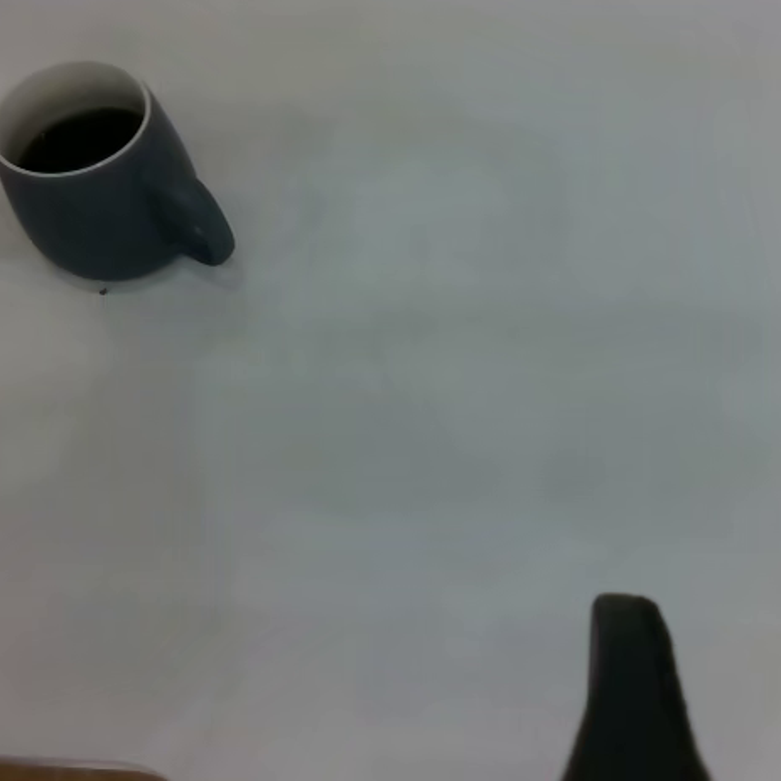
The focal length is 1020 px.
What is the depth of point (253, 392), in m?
0.535
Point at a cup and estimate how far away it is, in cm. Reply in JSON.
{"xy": [95, 191], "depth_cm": 50.7}
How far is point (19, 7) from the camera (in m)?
0.674
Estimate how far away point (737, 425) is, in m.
0.524
